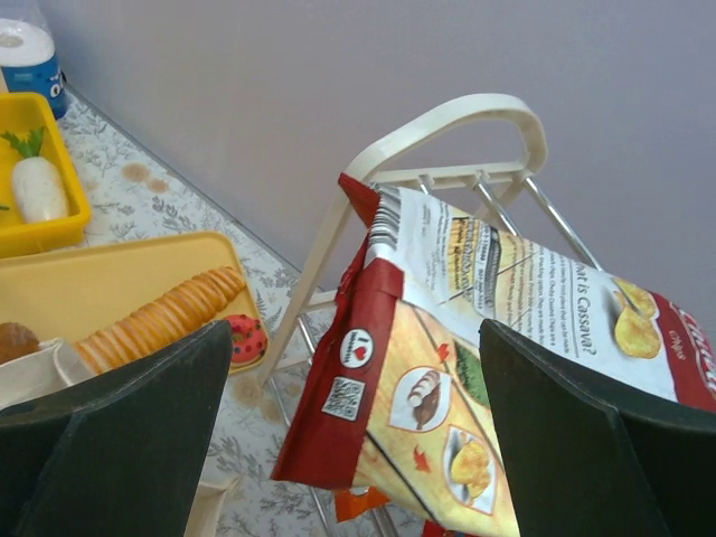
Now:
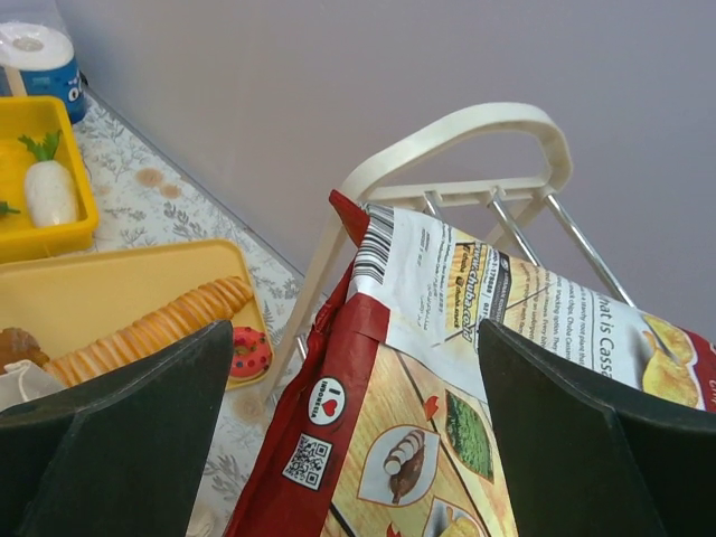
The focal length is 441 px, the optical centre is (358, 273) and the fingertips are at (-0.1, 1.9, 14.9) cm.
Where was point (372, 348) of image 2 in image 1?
[392, 303]
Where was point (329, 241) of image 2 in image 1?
[333, 222]
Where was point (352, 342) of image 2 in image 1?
[375, 299]
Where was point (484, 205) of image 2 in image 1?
[470, 188]
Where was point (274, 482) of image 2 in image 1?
[315, 418]
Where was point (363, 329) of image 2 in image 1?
[383, 288]
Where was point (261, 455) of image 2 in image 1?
[302, 397]
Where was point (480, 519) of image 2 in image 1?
[488, 442]
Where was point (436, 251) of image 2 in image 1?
[437, 224]
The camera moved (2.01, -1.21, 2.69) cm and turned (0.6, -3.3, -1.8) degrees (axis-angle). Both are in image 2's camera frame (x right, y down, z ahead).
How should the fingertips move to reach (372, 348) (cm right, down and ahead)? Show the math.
In image 1: (392, 303)
Lens distortion: small
With the camera's turn undone = (392, 303) rotated by (-0.6, 3.3, 1.8) degrees = (417, 309)
Shift in x = 417 - 372 = 45 px
Pixels from centre = 417 - 358 = 59 px
Depth = (focal length * move right - pixels from centre * move ahead) / shift = (441 * 2.01 - 59 * 2.69) / 45 = (886.41 - 158.71) / 45 = 727.7 / 45 = 16.2 cm
Right of the camera = (x - centre x) * depth / focal length = (372 - 358) * 16.2 / 441 = 0.5 cm
Down from the camera = (y - centre y) * depth / focal length = (348 - 273) * 16.2 / 441 = 2.8 cm
From the fingertips = (right, down, depth) - fingertips = (0.5, 2.8, 16.2) - (-0.1, 1.9, 14.9) = (0.6, 0.9, 1.3) cm
If I closed now, would that point be between the fingertips? maybe
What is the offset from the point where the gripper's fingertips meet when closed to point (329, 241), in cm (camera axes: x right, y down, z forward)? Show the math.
In image 1: (333, 222)
Lens distortion: small
With the camera's turn undone = (333, 222) rotated by (-0.6, 3.3, 1.8) degrees = (360, 226)
Shift in x = 360 - 329 = 31 px
Pixels from centre = 360 - 358 = 2 px
Depth = (focal length * move right - pixels from centre * move ahead) / shift = (441 * 2.01 - 2 * 2.69) / 31 = (886.41 - 5.38) / 31 = 881.03 / 31 = 28.4 cm
Right of the camera = (x - centre x) * depth / focal length = (329 - 358) * 28.4 / 441 = -1.9 cm
Down from the camera = (y - centre y) * depth / focal length = (241 - 273) * 28.4 / 441 = -2.1 cm
From the fingertips = (right, down, depth) - fingertips = (-1.9, -2.1, 28.4) - (-0.1, 1.9, 14.9) = (-1.8, -4.0, 13.5) cm
If I closed now, would that point be between the fingertips? no
